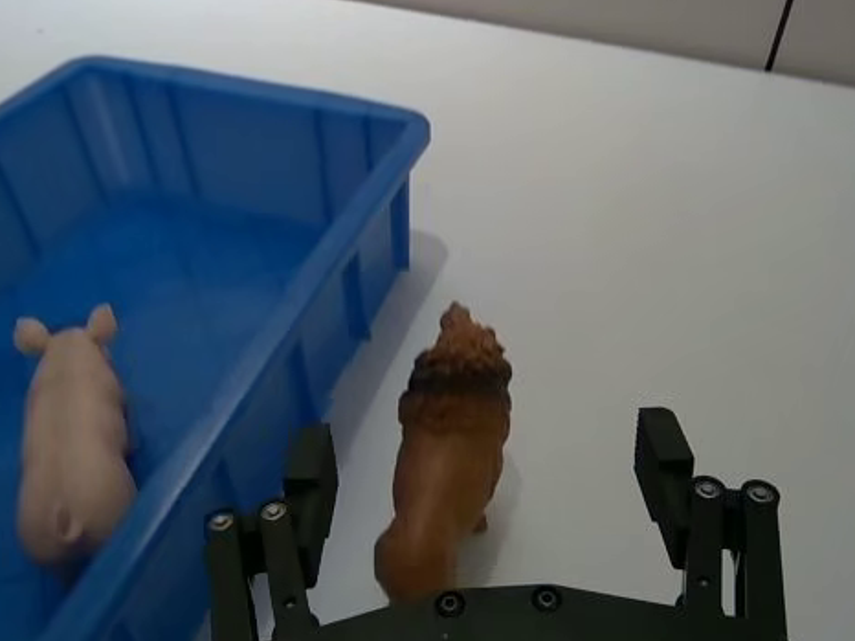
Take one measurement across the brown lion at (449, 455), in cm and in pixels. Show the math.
Real size ≈ 3.0 cm
Edge pixels: (400, 448), (502, 464)
Size in the image = √((502 - 400)² + (464 - 448)²) = 103 px
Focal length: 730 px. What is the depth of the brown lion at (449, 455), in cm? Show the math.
Depth = focal length × real size / size in the image = 730 × 3.0 / 103 = 21.3 cm
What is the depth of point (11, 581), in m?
0.225
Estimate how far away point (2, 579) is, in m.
0.226
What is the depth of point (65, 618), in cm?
15.0
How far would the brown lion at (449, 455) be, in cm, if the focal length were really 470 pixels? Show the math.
Depth = focal length × real size / size in the image = 470 × 3.0 / 103 = 13.7 cm
